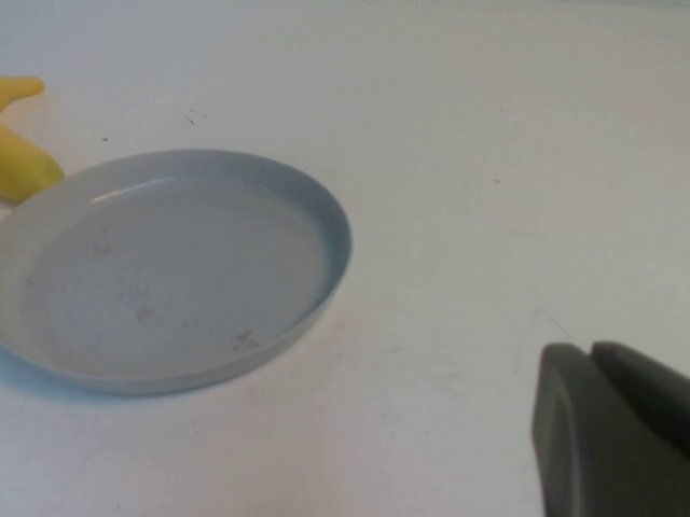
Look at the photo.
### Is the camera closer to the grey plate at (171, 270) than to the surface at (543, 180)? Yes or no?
Yes

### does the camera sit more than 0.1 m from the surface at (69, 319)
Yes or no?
Yes

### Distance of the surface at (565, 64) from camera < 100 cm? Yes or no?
Yes

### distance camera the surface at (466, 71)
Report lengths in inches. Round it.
23 in

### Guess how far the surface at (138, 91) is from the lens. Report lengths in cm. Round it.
51 cm

